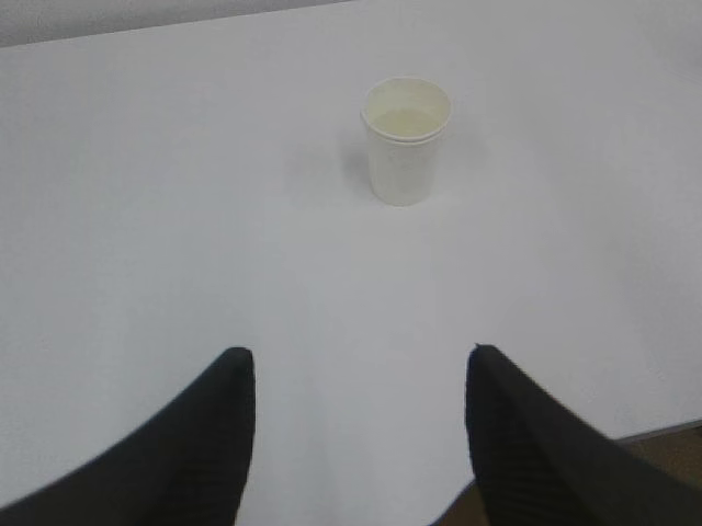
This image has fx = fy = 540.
1. Between pixel <648, 258> and pixel <666, 381>, which is further from where the shot was taken?
pixel <648, 258>
2. Quick one: depth of pixel <636, 304>? A rough figure will do.
~39 centimetres
3. Which sits in front relative to the camera, pixel <74, 362> or pixel <487, 225>?
pixel <74, 362>
4. What distance separates pixel <34, 356> from the camera? A rough figure will do.
~38 centimetres
